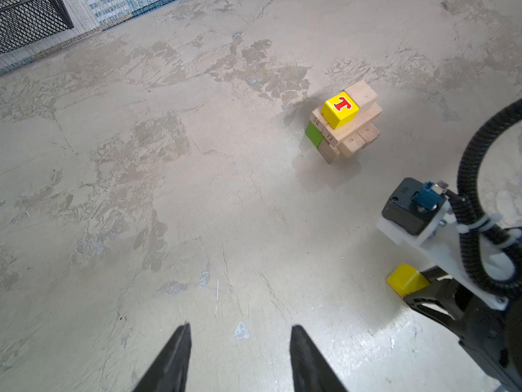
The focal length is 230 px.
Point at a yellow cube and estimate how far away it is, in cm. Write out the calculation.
Position in the image: (339, 111)
Edge pixels: (332, 97), (347, 122)
Size in the image = √((347 − 332)² + (122 − 97)²) = 29 px
Physical size ≈ 3.2 cm
Depth = focal length × physical size ÷ size in the image = 230 × 3.2 ÷ 29 = 25.4 cm
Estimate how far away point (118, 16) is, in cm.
45.0
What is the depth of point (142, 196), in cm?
31.4
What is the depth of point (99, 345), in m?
0.257
